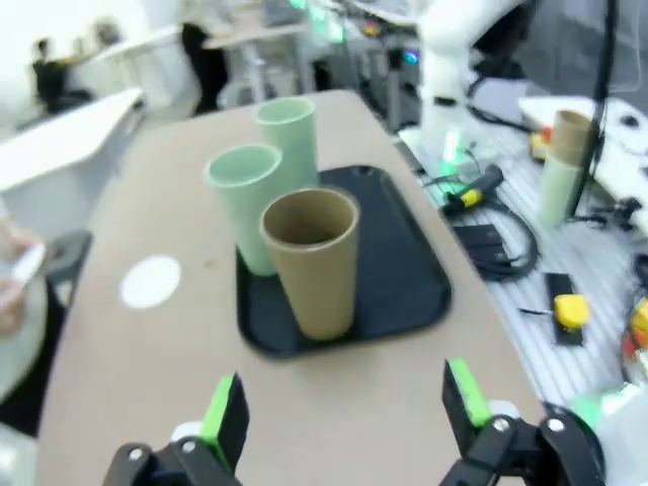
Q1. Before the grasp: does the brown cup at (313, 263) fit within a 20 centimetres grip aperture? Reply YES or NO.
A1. YES

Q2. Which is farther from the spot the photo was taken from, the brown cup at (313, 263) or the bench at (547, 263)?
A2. The bench is more distant.

